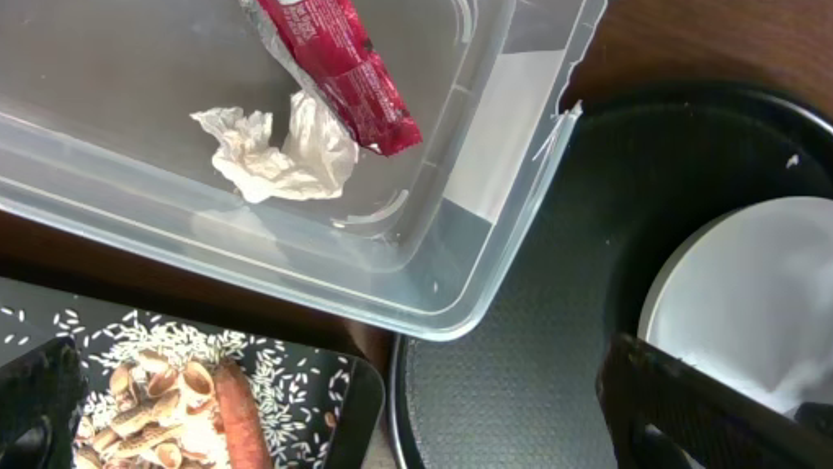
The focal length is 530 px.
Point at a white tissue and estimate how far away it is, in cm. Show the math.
Pixel: (299, 174)
Edge pixels: (212, 164), (350, 138)
Apparent size = √((350 − 212)² + (164 − 138)²) = 140 px
Actual size ≈ 7.4 cm
Distance from the camera = focal length × actual size / apparent size = 530 × 7.4 / 140 = 28.0 cm
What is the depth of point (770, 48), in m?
0.34
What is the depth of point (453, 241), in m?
0.26
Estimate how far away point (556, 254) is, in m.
0.33
